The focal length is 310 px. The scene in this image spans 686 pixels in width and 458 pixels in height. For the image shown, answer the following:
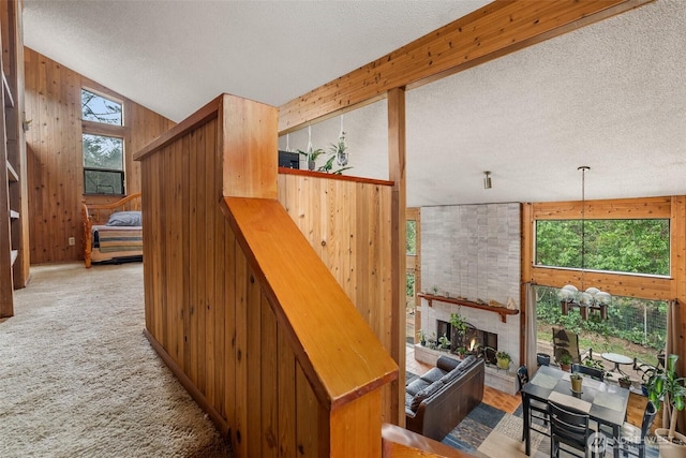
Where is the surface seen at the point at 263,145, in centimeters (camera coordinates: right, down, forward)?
(-25, -26, 98)

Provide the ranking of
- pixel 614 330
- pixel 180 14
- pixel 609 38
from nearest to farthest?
pixel 609 38
pixel 180 14
pixel 614 330

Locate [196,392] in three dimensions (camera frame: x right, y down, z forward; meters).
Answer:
(-0.54, 0.60, 1.15)

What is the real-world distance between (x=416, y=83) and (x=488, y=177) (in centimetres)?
252

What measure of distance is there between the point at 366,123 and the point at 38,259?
17.7 feet

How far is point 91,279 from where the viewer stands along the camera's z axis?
3326 mm

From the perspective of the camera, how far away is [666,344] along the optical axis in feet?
16.7

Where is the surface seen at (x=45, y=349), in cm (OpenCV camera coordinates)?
(-146, 59, 153)

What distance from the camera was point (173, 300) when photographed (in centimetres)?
139

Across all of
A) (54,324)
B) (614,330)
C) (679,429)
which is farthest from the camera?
(614,330)

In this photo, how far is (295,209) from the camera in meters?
1.91

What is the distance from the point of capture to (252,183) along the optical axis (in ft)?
3.19

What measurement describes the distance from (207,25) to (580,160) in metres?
4.55

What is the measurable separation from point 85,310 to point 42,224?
3.99 m

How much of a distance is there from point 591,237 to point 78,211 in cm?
911

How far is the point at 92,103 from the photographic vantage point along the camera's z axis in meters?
5.33

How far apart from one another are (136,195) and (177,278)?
14.6ft

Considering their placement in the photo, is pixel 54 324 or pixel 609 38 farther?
pixel 609 38

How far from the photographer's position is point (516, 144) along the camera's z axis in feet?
12.4

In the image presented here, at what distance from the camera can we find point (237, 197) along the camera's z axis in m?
0.93

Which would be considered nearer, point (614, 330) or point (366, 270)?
point (366, 270)

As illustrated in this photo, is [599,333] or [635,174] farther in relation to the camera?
[599,333]

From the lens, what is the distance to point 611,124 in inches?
121
